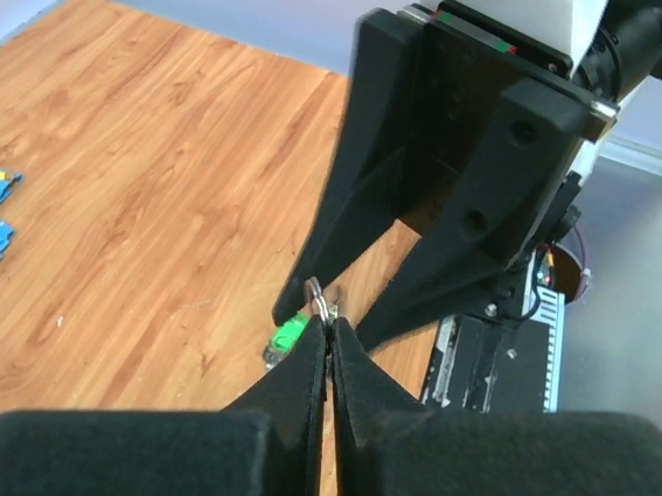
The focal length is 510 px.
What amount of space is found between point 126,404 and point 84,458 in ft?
1.530

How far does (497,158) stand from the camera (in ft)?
0.497

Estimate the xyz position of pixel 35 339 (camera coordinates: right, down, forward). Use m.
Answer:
(-0.281, 0.087, 0.474)

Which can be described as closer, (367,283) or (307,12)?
(367,283)

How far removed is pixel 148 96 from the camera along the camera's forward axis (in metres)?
0.702

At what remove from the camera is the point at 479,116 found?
16.9 cm

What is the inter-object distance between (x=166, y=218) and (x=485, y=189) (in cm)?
48.4

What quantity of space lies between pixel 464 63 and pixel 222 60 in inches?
26.97

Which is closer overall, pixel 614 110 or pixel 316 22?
pixel 614 110

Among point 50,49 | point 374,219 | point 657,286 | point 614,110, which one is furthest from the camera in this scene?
point 50,49

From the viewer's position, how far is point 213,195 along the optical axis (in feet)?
1.994

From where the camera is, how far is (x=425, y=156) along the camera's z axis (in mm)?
199

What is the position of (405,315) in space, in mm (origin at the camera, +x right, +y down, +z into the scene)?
(28, 25, 187)

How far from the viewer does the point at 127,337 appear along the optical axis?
487 millimetres

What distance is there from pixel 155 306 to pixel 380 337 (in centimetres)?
38.1

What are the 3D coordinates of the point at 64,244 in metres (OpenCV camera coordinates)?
(-0.288, -0.004, 0.542)

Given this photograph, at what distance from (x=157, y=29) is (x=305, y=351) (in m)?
0.826

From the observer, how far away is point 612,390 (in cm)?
51.5

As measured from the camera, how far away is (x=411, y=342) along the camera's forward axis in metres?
0.522

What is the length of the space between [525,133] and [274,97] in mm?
631

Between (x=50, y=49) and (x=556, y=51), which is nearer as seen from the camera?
(x=556, y=51)

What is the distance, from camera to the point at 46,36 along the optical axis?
2.479 ft

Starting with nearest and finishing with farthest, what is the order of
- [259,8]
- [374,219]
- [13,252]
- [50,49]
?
[374,219] → [13,252] → [50,49] → [259,8]
